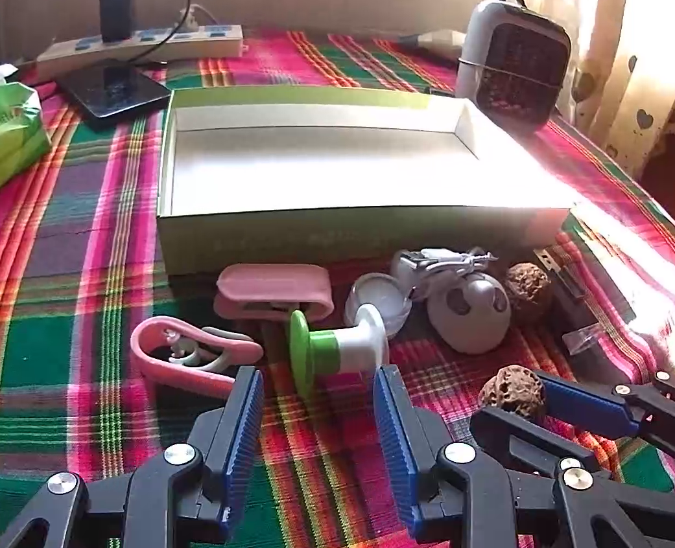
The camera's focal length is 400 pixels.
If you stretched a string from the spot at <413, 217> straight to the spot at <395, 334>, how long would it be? About 0.058 metres.
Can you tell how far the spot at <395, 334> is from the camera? About 0.174 metres.
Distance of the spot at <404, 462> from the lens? About 0.076 metres.
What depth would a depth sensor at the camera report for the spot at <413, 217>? About 0.193 metres.
